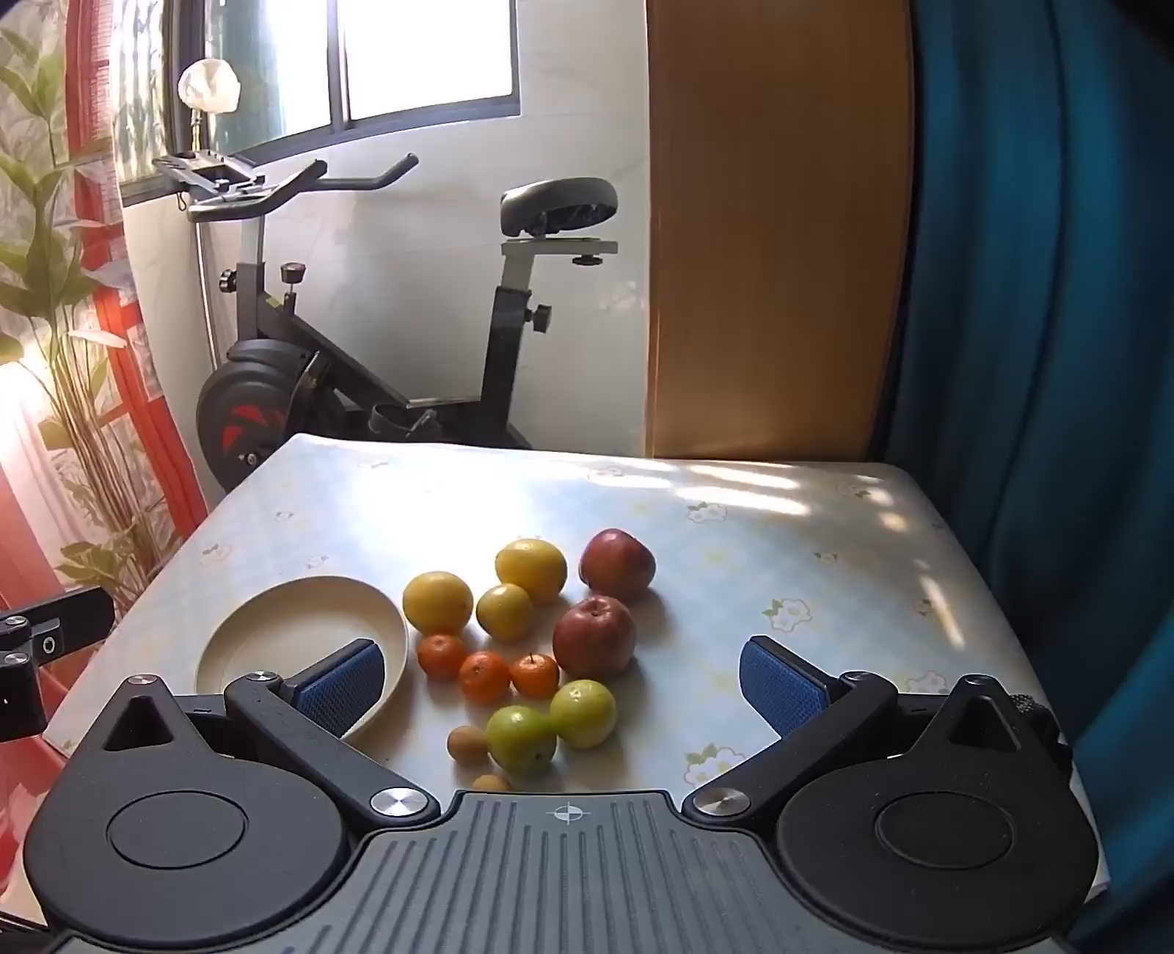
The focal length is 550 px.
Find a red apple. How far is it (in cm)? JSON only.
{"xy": [593, 641], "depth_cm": 39.4}
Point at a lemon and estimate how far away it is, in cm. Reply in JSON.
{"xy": [532, 564], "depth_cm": 46.2}
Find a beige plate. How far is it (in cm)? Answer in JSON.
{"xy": [299, 621], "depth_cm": 46.2}
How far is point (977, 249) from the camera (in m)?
0.44
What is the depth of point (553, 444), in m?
1.44
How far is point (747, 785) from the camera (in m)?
0.06
